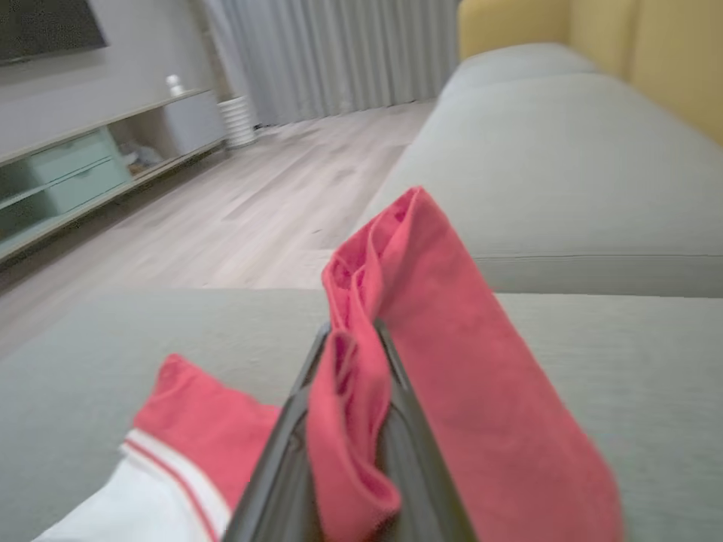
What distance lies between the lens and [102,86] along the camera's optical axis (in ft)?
7.353

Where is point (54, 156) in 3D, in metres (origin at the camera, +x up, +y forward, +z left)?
(0.547, 1.722, 1.462)

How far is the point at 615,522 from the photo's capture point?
15.0 cm

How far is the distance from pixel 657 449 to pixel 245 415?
219 mm

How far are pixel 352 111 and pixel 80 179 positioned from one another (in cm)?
240.6

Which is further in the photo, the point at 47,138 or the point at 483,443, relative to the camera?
the point at 47,138

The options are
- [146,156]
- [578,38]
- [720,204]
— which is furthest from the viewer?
[146,156]

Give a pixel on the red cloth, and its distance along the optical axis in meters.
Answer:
(452, 361), 0.133 meters

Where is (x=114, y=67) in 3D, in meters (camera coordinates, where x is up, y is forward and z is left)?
(1.282, 2.326, 1.553)

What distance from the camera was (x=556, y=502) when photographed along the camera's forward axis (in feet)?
0.439

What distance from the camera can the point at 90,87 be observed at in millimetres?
2169

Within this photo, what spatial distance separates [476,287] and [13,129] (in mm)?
2525

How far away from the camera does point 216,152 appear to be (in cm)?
318.3

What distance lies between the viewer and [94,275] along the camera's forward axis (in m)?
1.500

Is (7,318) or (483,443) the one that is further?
(7,318)

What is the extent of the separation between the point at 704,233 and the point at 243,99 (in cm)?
327.5

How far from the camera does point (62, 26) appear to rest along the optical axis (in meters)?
1.970

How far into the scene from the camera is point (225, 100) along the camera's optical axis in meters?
3.104
